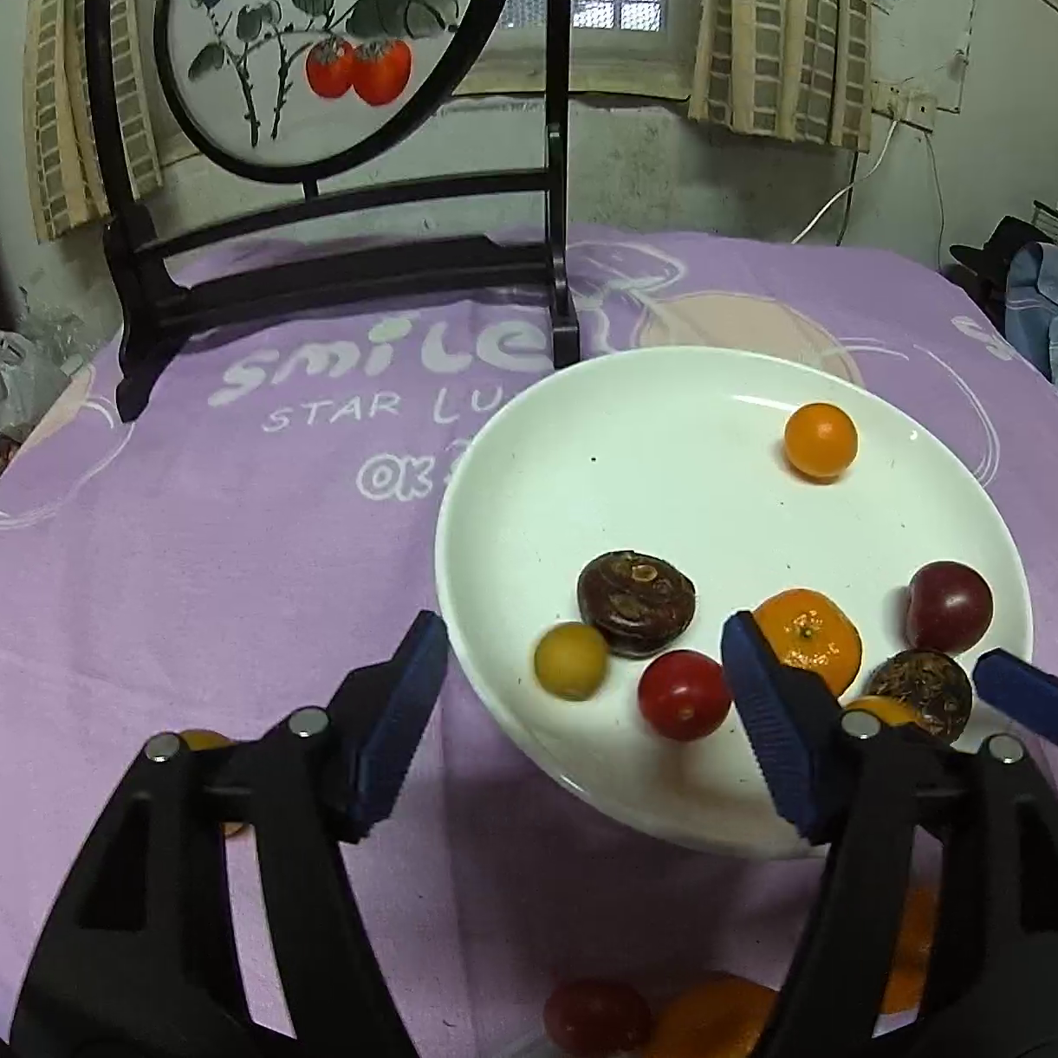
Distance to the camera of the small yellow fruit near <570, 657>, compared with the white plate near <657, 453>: closer.
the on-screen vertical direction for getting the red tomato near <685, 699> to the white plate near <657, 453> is up
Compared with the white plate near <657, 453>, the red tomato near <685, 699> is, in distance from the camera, closer.
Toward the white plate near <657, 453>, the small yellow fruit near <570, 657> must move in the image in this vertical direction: up.
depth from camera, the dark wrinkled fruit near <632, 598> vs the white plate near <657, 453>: closer
